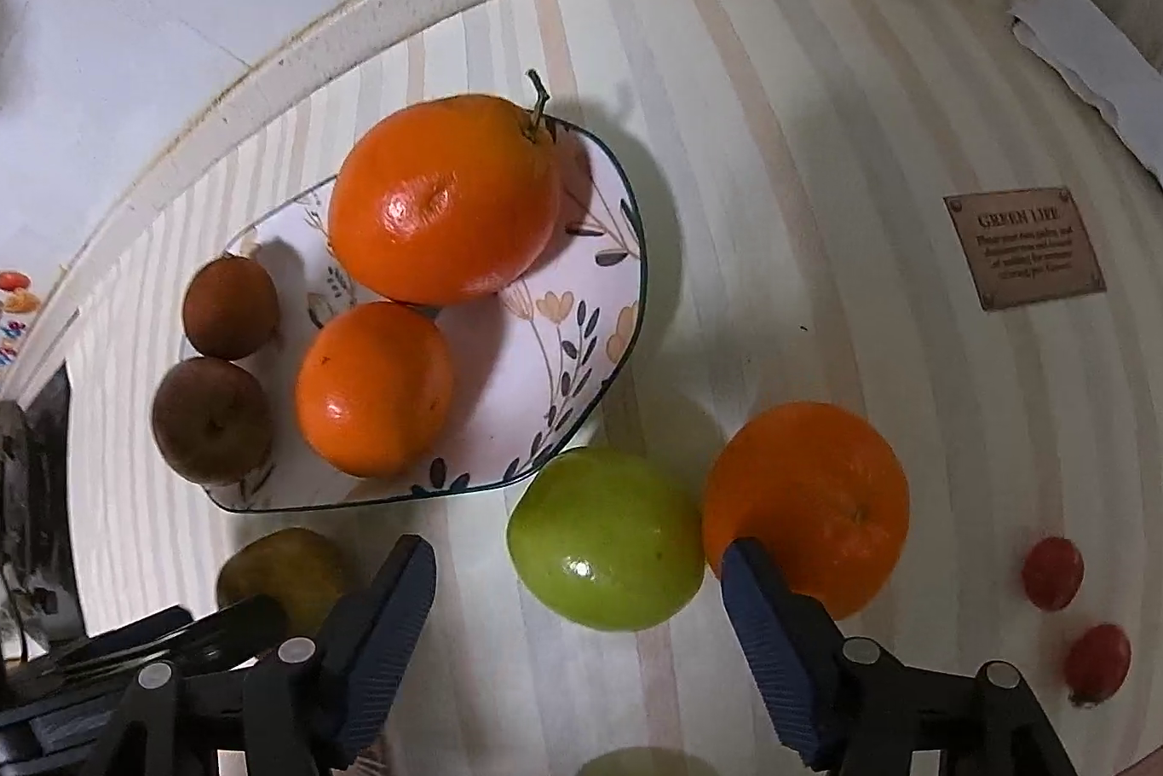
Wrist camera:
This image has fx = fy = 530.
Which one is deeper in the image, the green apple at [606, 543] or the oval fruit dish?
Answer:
The oval fruit dish.
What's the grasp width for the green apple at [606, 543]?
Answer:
Approx. 57 mm.
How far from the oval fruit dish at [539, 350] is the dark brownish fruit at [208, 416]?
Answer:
Approx. 150 mm.
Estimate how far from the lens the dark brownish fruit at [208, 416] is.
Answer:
Approx. 190 mm.
